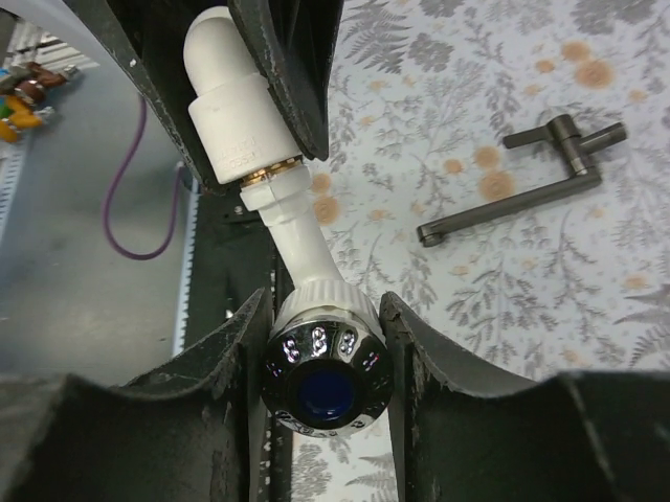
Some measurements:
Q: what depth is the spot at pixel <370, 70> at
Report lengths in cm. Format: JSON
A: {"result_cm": 56.4}
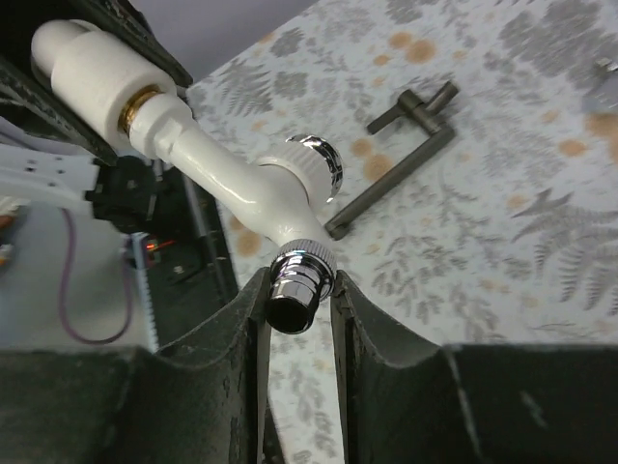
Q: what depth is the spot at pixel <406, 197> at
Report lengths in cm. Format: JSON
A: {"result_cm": 45.6}
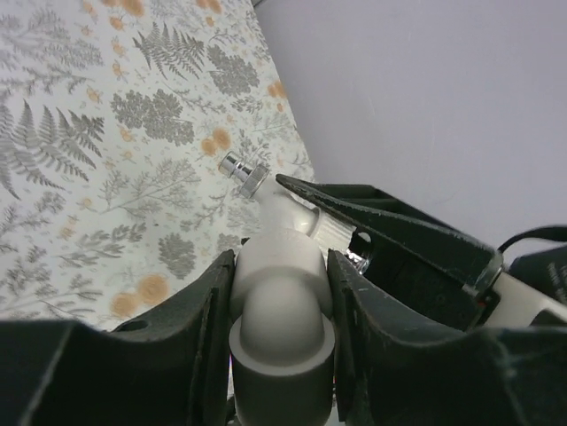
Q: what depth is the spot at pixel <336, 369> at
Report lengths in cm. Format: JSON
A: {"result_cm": 10.3}
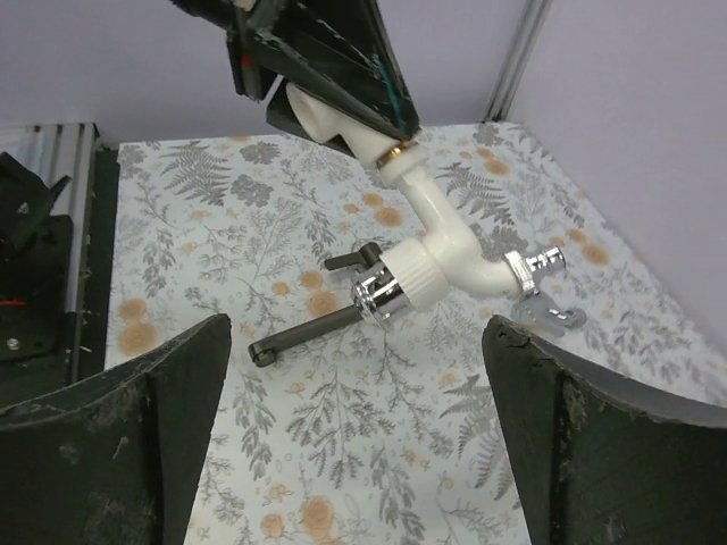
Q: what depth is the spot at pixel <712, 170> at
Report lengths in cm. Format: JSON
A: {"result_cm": 53.7}
